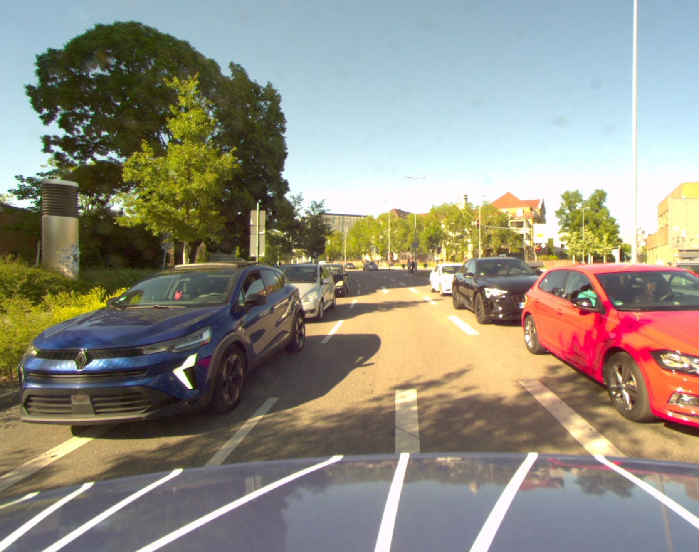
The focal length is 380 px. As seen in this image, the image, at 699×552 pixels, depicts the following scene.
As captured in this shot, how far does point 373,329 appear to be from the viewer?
9.60 meters

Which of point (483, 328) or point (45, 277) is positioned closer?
point (483, 328)

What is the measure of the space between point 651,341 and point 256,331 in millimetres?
4356

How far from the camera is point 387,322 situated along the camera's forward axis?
10.5 metres

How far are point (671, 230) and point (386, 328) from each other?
9263 mm

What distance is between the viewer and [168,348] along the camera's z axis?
12.4 feet

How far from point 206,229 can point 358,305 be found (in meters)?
6.62

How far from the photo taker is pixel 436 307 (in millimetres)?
13183

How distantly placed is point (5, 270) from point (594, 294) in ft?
50.3

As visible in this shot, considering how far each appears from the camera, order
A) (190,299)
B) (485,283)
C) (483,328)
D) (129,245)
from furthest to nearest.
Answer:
(129,245) → (485,283) → (483,328) → (190,299)

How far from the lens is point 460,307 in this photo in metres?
11.3

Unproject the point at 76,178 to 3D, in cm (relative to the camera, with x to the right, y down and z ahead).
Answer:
(-2079, -760, 3280)

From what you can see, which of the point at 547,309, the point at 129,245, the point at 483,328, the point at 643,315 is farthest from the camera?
the point at 129,245

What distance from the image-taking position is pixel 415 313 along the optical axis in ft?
39.8

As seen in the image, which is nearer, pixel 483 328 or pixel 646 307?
pixel 646 307

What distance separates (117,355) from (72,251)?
13.6 m

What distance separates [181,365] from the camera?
3730 millimetres

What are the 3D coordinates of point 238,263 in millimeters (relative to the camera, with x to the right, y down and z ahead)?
(-12306, -1485, 46102)

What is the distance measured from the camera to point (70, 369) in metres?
3.55

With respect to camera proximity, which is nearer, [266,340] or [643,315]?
[643,315]

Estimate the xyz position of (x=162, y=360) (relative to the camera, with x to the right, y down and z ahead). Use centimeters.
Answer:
(-161, 74, 366)

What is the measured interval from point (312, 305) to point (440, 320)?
3.50 m

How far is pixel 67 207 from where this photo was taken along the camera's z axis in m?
14.7
